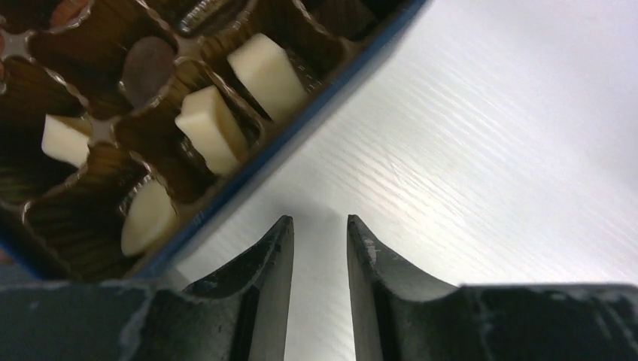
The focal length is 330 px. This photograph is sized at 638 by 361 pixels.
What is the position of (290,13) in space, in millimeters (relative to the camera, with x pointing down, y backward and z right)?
(-67, -129, -14)

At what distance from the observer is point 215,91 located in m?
0.129

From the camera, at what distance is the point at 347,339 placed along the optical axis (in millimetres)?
166

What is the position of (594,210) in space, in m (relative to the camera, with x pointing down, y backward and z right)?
(0.016, -0.174, 0.146)

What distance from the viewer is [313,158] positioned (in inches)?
6.53

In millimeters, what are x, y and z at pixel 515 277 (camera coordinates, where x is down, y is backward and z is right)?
(51, -171, 102)

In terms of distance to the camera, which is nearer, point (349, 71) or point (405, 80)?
point (349, 71)

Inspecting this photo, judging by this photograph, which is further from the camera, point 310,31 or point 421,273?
point 310,31

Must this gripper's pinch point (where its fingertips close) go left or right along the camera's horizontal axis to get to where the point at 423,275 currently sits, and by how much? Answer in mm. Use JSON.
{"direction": "right", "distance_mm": 28}

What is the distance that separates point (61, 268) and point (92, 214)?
0.089 feet

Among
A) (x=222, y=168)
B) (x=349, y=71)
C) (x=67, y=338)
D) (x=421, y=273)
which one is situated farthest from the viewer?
(x=222, y=168)

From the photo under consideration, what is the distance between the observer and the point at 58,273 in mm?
113

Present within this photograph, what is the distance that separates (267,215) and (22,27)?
0.394ft

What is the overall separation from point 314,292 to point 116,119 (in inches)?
4.59

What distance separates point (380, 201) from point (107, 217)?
0.126 metres

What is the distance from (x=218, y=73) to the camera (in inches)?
5.13

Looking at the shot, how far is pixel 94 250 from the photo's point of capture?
12.6 centimetres

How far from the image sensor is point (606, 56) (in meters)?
0.175

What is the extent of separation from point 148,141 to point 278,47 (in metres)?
0.065

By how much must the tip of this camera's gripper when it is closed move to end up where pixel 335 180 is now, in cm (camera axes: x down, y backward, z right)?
(-1.9, -1.7, 0.8)

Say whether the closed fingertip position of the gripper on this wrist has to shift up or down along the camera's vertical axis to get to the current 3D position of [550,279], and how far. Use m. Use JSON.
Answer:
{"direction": "down", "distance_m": 0.034}

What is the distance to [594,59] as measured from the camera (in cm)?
17.5

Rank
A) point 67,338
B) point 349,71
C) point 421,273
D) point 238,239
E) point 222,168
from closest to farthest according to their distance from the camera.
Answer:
1. point 67,338
2. point 421,273
3. point 349,71
4. point 222,168
5. point 238,239

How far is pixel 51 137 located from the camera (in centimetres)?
13.2

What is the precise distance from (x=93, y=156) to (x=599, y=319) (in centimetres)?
14.5

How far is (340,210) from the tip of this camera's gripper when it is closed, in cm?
2.0
